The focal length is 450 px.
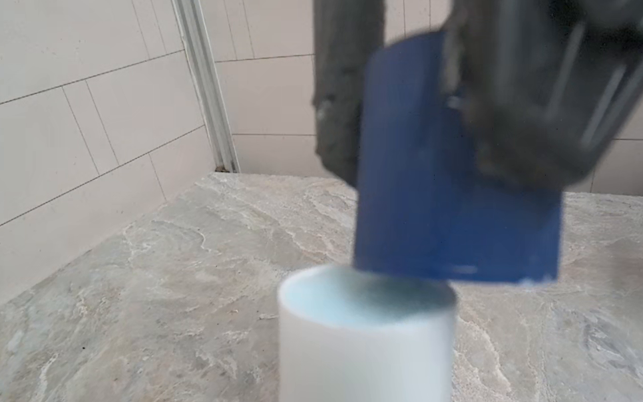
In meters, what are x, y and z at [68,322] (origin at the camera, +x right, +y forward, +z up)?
(-0.282, 0.500, -0.129)

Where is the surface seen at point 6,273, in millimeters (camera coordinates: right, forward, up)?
(-408, 594, -91)

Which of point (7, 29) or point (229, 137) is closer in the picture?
point (7, 29)

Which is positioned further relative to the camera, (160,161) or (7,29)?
(160,161)

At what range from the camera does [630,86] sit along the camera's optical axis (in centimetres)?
4.7

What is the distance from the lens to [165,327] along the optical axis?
0.46m

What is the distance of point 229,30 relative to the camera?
82.0 cm

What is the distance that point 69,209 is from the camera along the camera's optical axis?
66.6cm

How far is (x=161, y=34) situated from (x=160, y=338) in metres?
0.53

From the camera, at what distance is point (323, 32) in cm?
6.8

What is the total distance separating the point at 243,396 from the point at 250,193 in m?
0.43

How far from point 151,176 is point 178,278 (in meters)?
0.29

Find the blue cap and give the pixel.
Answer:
[452, 198]

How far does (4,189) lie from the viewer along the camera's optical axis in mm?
595

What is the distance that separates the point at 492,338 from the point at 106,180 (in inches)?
23.81

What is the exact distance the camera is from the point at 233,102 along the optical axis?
34.40 inches

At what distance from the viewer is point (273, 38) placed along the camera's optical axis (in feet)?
2.59
